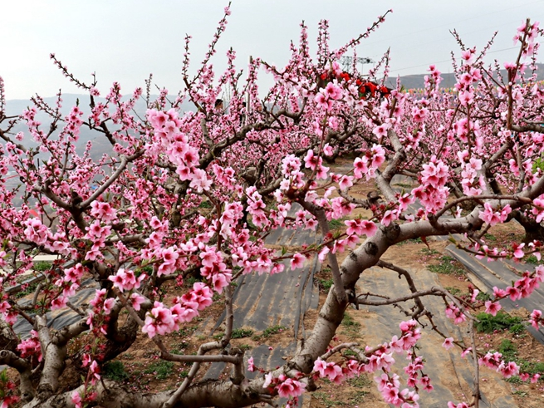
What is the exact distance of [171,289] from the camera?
26.5 ft

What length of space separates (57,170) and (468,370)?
5795 millimetres

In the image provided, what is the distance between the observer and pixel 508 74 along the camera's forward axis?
105 inches

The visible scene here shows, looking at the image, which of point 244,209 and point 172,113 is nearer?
point 172,113

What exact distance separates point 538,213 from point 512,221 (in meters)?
11.2

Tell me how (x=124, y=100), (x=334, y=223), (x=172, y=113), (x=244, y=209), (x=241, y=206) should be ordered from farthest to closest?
(x=334, y=223), (x=244, y=209), (x=124, y=100), (x=241, y=206), (x=172, y=113)

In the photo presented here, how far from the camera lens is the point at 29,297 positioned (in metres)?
7.76

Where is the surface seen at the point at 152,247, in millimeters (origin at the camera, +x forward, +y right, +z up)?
(2682, -823, -297)

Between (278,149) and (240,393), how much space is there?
8869mm

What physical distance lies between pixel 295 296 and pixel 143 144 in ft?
14.7

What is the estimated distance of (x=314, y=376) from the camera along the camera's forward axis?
2295mm

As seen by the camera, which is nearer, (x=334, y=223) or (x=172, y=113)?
(x=172, y=113)

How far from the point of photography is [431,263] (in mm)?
9346

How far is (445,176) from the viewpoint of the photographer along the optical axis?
7.21ft

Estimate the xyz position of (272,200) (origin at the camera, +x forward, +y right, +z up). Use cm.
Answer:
(1439, 3, 12)

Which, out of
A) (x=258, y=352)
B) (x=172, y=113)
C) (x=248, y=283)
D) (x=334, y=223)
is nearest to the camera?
(x=172, y=113)

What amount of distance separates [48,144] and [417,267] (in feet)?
26.0

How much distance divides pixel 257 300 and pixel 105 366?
3.07 meters

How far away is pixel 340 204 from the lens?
236 centimetres

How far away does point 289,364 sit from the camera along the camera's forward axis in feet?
8.31

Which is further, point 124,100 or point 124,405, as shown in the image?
point 124,100

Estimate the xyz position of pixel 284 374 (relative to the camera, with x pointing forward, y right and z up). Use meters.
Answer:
(2.40, 0.08, -1.04)

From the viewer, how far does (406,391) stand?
7.56ft
